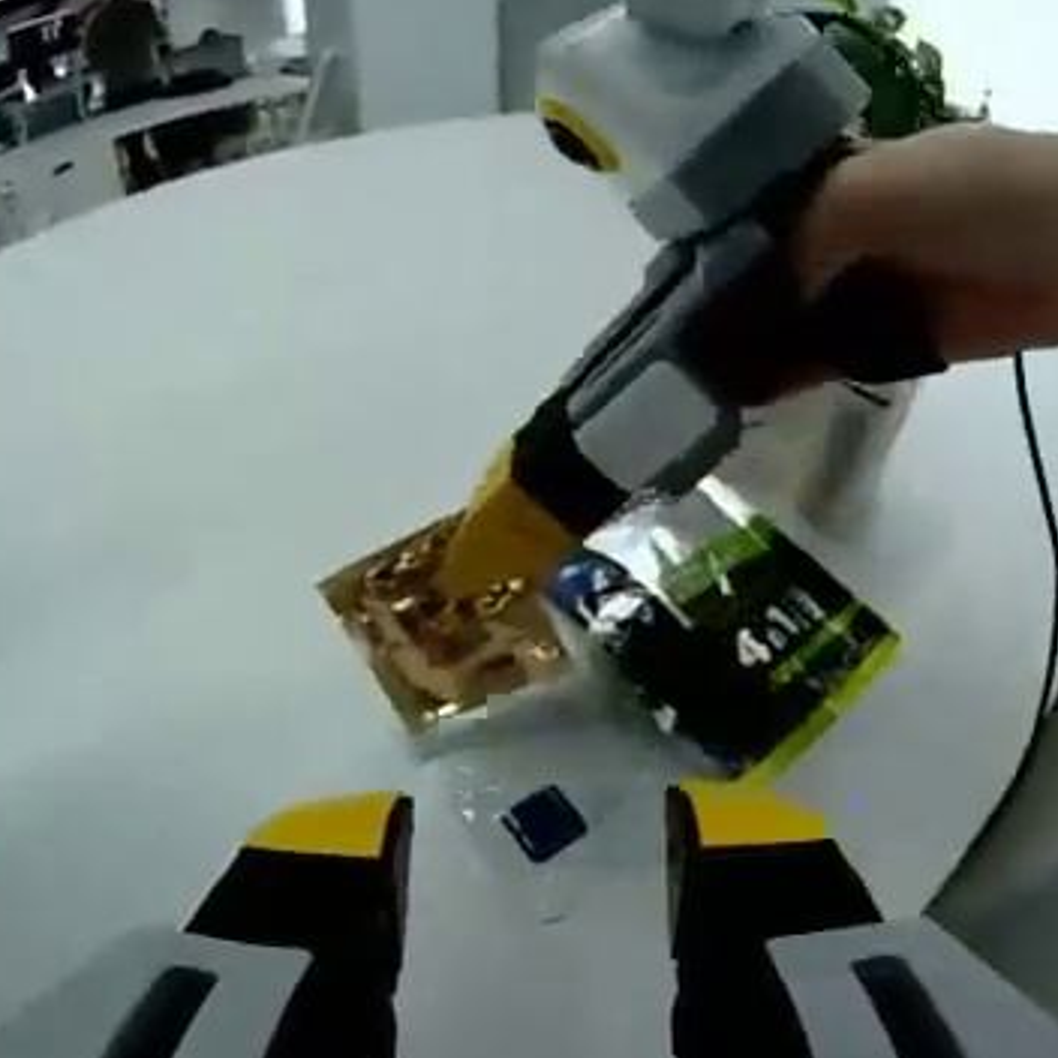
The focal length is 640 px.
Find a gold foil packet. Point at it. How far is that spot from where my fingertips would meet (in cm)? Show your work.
Where the fingertips would meet: at (487, 746), depth ≈ 12.4 cm
Gold foil packet: at (443, 659), depth ≈ 19.9 cm
Ahead = object depth - fingertip depth = 19.9 - 12.4 = 7.5 cm
Right of the fingertips ≈ -1.6 cm
Down from the fingertips ≈ 0.0 cm
Distance = √(ahead² + right² + down²) = √(7.5² + (-1.6)² + 0.0²) = 7.7 cm
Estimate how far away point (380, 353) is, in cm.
41.6
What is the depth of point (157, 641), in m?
0.25
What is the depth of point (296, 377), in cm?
39.6
